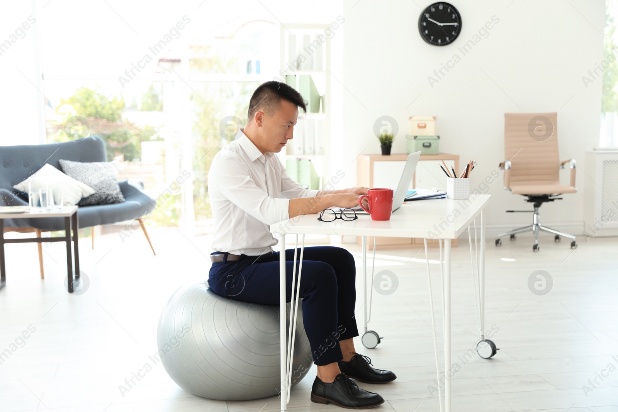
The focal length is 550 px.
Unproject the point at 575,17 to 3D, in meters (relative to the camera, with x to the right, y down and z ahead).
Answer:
(2.31, -1.63, 4.80)

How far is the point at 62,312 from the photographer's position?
3.00 m

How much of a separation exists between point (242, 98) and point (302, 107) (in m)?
3.02

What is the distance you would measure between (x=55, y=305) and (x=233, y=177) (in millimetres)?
1805

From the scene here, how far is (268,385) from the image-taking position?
6.45 feet

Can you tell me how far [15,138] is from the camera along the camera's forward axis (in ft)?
15.6

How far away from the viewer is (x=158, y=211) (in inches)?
201

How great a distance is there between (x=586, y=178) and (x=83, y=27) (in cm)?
462

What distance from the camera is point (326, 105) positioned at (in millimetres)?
4656

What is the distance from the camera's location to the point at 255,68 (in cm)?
493

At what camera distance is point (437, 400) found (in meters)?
2.00

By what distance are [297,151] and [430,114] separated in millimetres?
1201

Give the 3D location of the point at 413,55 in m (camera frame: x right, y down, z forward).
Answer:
(0.89, -1.28, 4.71)

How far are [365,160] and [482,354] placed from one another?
2416mm

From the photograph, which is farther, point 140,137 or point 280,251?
point 140,137

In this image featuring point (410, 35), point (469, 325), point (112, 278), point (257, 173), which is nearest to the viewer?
point (257, 173)

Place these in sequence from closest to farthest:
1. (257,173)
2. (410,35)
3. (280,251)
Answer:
(280,251) < (257,173) < (410,35)

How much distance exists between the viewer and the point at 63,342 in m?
2.59

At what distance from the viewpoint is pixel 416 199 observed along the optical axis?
7.36 feet

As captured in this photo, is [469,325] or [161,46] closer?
[469,325]

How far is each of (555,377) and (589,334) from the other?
59 centimetres

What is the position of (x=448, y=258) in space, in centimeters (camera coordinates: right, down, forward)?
(39, 15, 153)
